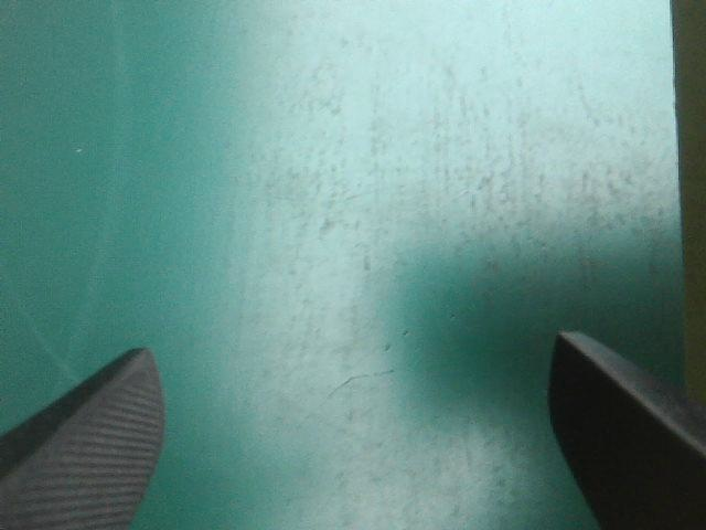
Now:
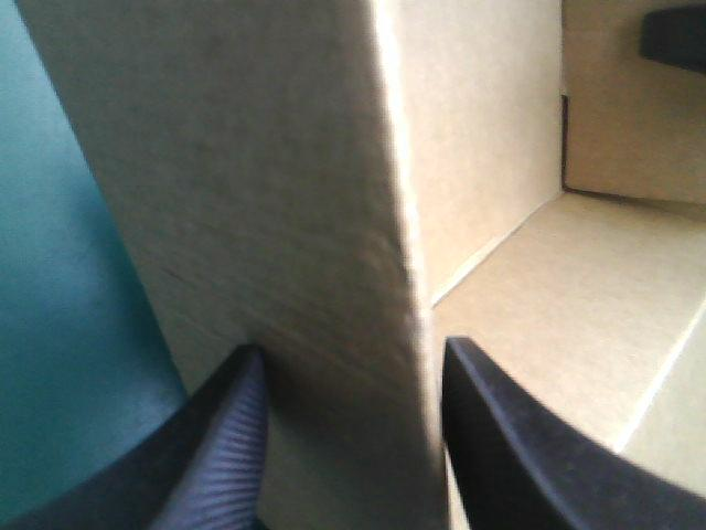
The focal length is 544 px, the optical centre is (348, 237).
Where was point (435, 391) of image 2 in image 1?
moved
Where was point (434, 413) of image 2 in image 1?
moved
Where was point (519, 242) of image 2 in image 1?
out of view
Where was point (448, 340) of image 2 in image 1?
on the gripper
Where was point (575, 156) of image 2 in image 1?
out of view
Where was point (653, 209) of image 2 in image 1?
out of view
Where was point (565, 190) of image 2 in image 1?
out of view
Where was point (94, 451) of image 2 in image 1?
out of view
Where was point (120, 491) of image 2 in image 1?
on the gripper
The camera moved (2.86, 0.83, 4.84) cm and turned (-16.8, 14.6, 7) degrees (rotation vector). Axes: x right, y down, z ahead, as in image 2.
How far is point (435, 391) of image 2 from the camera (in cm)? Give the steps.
Same point in image 1: it moved, so can't triangulate
Depth ≈ 8.9 cm
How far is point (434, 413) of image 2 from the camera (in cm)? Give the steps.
Same point in image 1: it moved, so can't triangulate
Depth ≈ 9.0 cm
